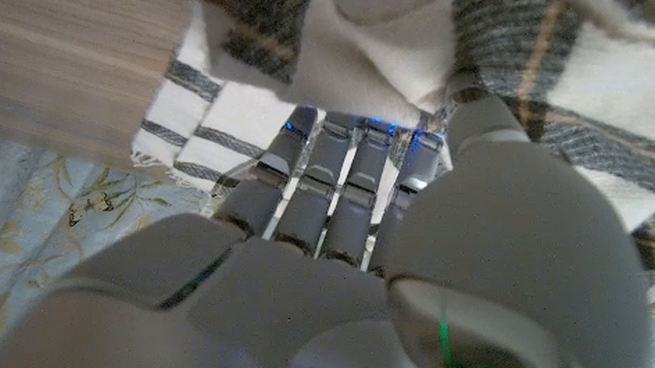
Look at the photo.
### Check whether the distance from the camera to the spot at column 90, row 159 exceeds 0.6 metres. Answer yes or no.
No

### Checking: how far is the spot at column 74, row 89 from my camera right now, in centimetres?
Somewhere near 23.5 centimetres.

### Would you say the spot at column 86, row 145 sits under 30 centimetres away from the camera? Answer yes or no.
No

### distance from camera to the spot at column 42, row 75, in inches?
Approximately 8.9 inches.

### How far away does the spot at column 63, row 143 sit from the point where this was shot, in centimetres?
It's about 38.7 centimetres away.

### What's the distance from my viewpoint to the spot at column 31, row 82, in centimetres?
It's roughly 24.2 centimetres from the lens.

